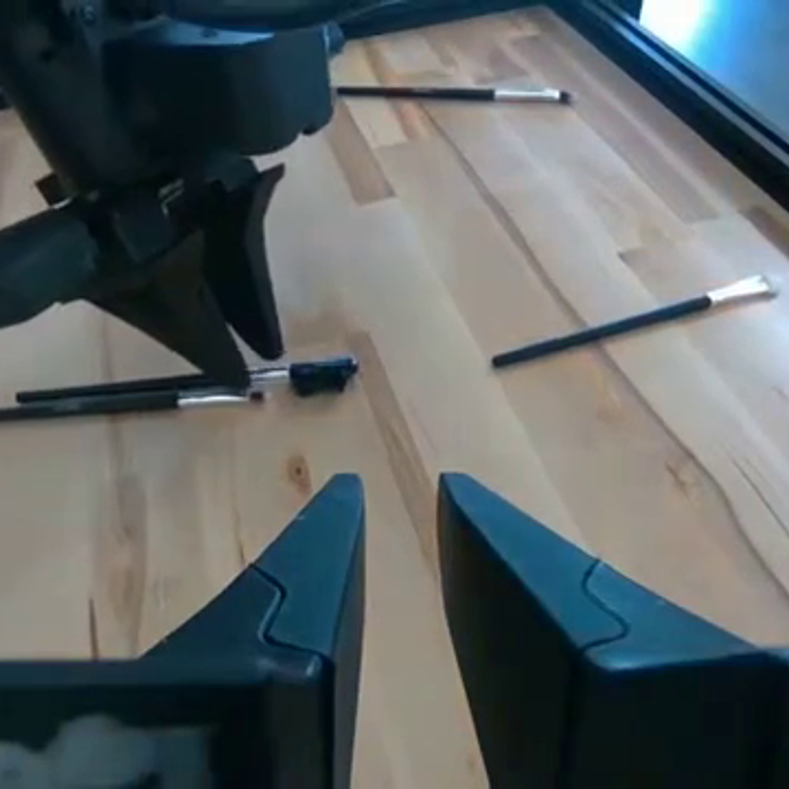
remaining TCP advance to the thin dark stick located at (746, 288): 22.8 cm
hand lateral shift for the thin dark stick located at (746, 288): right by 17.5 cm
